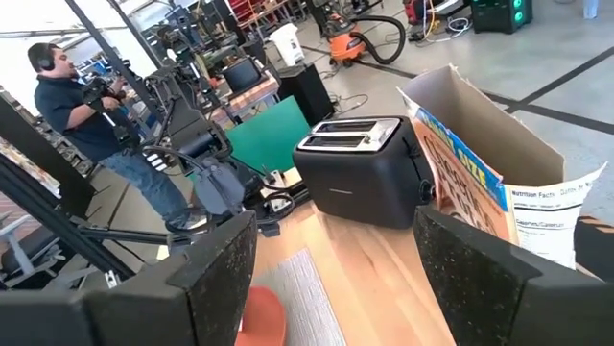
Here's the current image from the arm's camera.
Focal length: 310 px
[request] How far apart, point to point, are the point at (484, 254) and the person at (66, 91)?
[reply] 7.7 feet
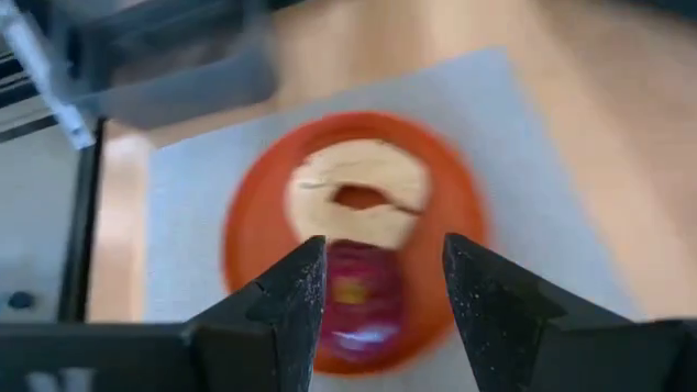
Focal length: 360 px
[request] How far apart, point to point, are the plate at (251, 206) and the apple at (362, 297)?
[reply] 0.5 feet
